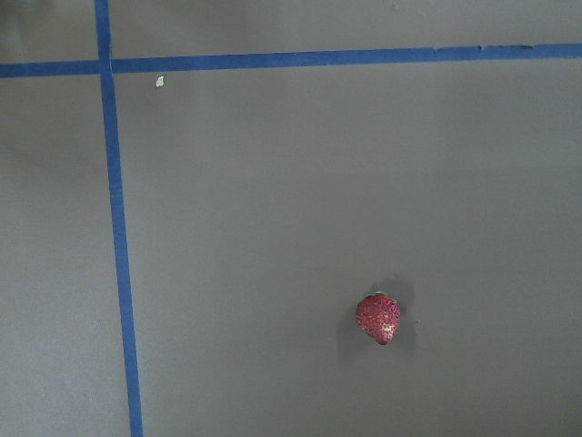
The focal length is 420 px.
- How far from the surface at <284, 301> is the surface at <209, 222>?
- Just about 3.2 inches.
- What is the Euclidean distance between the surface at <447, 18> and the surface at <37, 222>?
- My estimate is 13.1 inches.
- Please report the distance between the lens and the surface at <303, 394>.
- I'd say 13.0 inches.
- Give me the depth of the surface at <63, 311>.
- It's about 12.8 inches away.
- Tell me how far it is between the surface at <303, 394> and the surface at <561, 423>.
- About 8.1 inches, straight-line.
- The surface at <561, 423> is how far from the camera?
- It's roughly 13.0 inches from the lens.
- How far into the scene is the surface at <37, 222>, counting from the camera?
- The camera is 12.5 inches from the surface at <37, 222>.
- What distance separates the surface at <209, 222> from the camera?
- Somewhere near 12.4 inches.
